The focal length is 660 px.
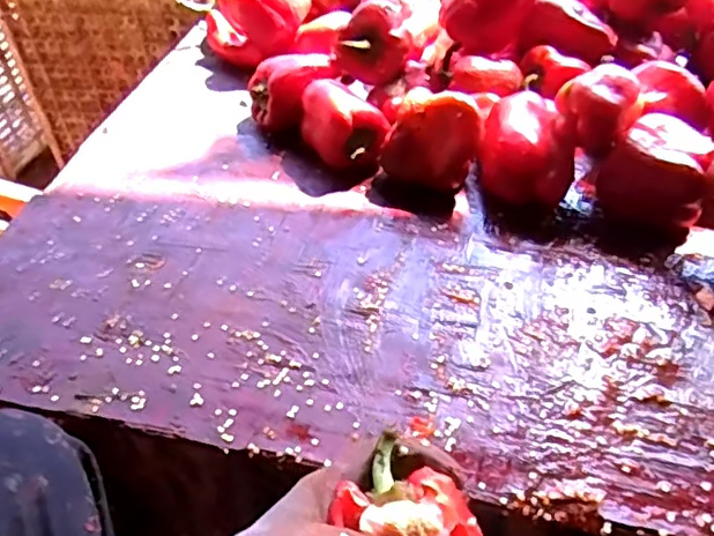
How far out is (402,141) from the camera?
60.5 cm

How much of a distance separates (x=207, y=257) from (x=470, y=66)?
1.119 ft

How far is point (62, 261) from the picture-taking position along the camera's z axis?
1.851 feet

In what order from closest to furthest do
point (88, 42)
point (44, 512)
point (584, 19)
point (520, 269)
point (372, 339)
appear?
point (44, 512), point (372, 339), point (520, 269), point (584, 19), point (88, 42)

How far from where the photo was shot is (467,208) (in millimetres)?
606

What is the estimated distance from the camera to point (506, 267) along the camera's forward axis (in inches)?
21.72

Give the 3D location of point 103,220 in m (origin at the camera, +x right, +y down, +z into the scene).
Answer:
(-0.230, -0.044, 0.601)

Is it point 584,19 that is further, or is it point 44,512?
point 584,19

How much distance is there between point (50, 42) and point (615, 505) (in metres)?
1.019

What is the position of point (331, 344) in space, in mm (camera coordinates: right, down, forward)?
(-19, 57, 495)

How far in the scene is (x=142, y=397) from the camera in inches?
18.20

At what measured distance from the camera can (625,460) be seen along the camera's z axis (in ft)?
1.407

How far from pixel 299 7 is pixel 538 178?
360 millimetres

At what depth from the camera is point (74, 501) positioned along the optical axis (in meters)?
0.390

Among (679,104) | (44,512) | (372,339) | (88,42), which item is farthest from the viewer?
(88,42)

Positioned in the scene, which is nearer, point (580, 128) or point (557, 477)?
point (557, 477)

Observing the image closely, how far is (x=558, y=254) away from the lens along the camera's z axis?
1.840ft

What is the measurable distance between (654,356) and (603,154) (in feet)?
0.626

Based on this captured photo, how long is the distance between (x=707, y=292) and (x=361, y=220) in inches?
11.50

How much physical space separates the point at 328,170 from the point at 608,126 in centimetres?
25.6

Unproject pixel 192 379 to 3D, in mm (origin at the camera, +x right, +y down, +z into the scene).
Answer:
(-118, 80, 475)

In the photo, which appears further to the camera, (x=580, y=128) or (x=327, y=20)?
(x=327, y=20)

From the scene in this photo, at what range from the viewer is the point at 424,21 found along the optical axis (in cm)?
74.5
